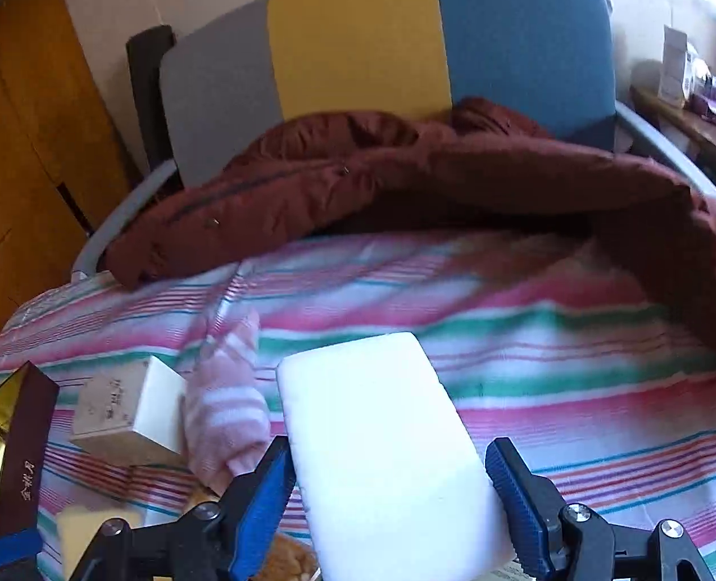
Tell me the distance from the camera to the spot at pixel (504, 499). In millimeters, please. 77 mm.
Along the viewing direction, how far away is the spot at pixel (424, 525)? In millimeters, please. 73 mm.
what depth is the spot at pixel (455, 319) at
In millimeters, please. 221 mm.
